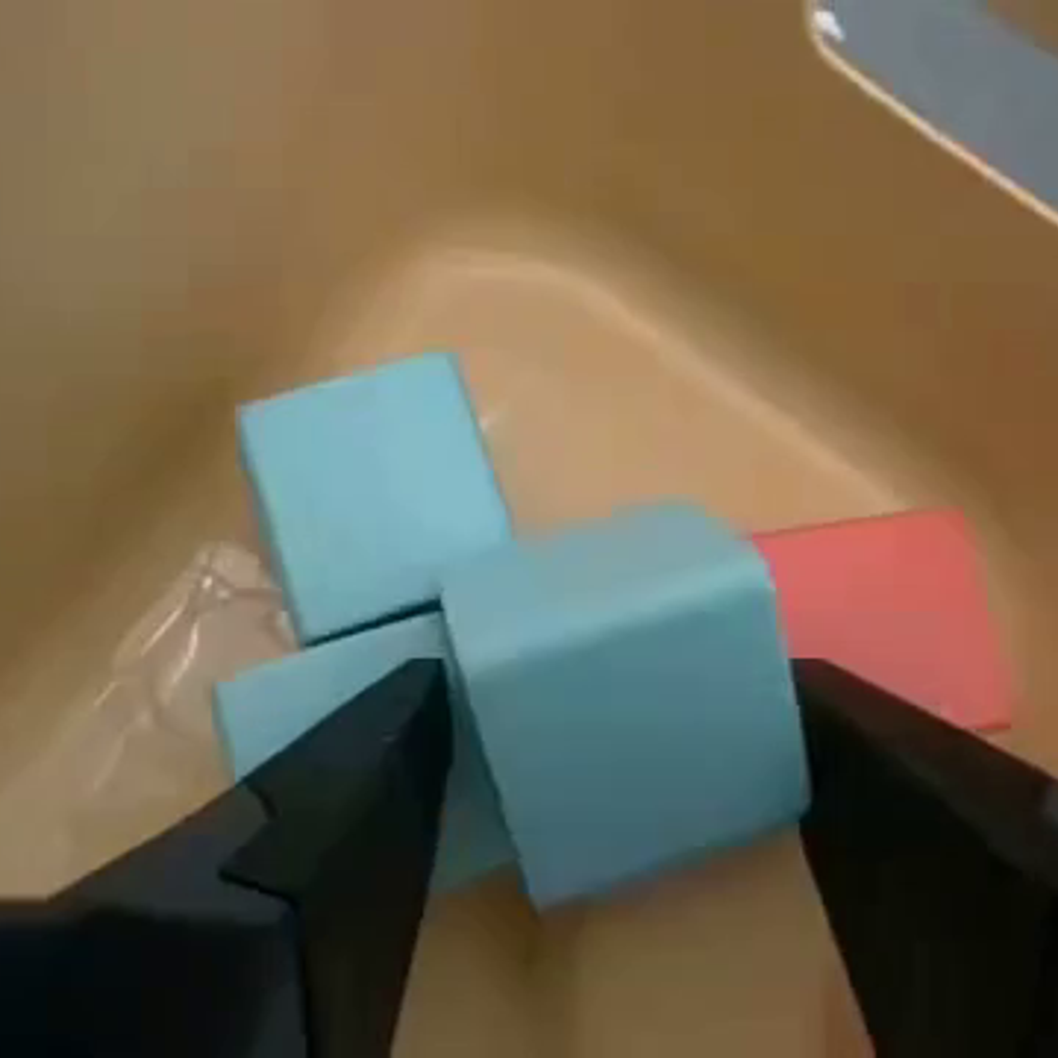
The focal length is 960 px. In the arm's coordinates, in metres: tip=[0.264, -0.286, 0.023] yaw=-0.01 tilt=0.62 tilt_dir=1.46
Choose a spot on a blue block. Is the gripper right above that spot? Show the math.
Blue block: at (621, 697)
Spot straight below the gripper: (615, 696)
Error right in the image ≈ -0.003 m
Error up in the image ≈ -0.002 m
Image right, in the arm's axes = (cos(yaw), sin(yaw)) = (cos(-0.01), sin(-0.01)) = (1.000, -0.010)
Image up, in the arm's axes = (-sin(yaw), cos(yaw)) = (0.010, 1.000)
Move = error right × image right + error up × image up = -0.003 × (1.000, -0.010) + (-0.002) × (0.010, 1.000) = (-0.003, -0.002) m
New position = tip + move = (0.264, -0.286) + (-0.003, -0.002) = (0.261, -0.288) m
Distance to move = √((-0.003)² + (-0.002)²) = 0.004 m
Lined up (within 0.02 m)? 0.004 < 0.02, so yes
